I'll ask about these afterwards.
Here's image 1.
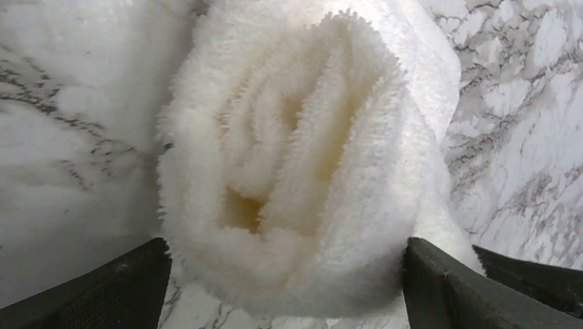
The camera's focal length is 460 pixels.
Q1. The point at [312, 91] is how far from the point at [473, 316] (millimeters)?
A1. about 69 millimetres

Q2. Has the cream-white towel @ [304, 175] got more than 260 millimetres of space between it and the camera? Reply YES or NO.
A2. NO

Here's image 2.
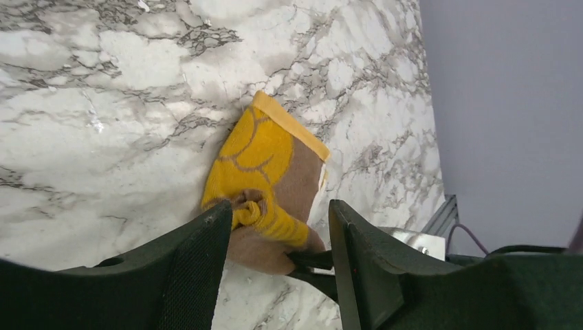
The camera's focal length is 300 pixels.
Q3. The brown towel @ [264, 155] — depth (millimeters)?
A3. about 283 millimetres

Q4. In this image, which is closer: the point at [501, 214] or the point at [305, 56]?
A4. the point at [305, 56]

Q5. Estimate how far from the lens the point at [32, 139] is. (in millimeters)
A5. about 173 millimetres

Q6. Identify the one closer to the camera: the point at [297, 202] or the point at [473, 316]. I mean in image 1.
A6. the point at [473, 316]

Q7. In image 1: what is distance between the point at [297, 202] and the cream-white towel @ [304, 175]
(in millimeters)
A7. about 8 millimetres

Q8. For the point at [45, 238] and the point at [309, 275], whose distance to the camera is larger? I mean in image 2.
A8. the point at [309, 275]

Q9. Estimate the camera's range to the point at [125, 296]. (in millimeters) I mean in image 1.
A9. about 111 millimetres

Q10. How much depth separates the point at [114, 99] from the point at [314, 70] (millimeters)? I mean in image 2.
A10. about 169 millimetres

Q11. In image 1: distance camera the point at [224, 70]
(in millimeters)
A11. about 134 millimetres

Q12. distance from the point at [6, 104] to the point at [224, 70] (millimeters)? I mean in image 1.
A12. about 56 millimetres

